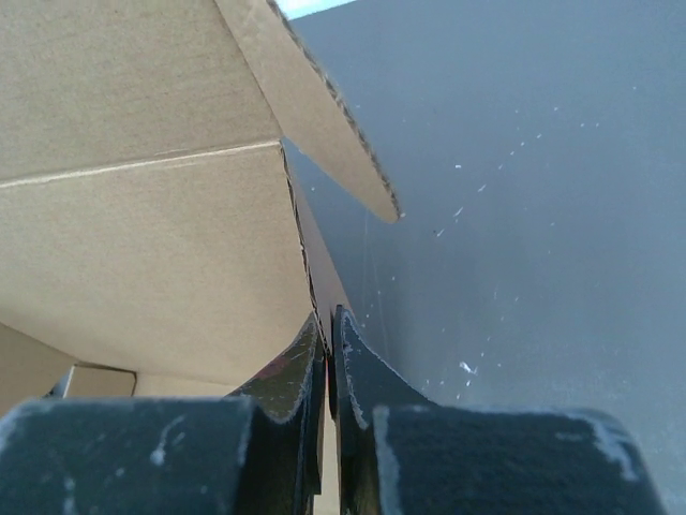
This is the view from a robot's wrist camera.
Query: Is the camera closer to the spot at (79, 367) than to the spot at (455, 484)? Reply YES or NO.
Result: NO
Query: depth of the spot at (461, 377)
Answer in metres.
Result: 0.298 metres
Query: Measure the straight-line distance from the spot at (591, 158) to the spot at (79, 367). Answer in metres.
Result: 0.452 metres
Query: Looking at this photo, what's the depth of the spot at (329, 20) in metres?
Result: 0.457 metres
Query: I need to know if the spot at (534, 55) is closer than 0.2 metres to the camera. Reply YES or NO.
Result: NO
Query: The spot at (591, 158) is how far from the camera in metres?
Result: 0.320 metres
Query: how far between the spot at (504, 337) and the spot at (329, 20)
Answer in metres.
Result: 0.378 metres
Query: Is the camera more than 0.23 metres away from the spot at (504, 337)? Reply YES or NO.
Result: YES
